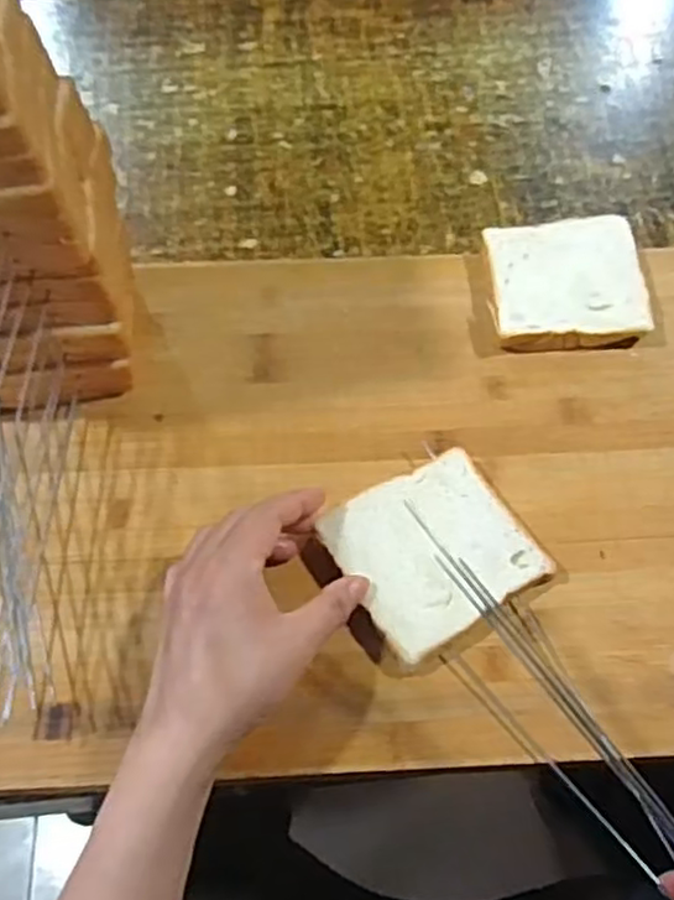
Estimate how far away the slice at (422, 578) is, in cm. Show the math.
Edge pixels: (351, 631), (511, 510)
Real size ≈ 11.1 cm
Size in pixels = √((511 - 351)² + (631 - 510)²) = 201 px
Focal length ≈ 800 px
Distance = focal length × real size / size in pixels = 800 × 11.1 / 201 = 44.2 cm
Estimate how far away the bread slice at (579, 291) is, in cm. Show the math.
Edge pixels: (489, 280), (646, 281)
Real size ≈ 10.5 cm
Size in pixels = √((646 - 489)² + (281 - 280)²) = 157 px
Distance = focal length × real size / size in pixels = 800 × 10.5 / 157 = 53.5 cm
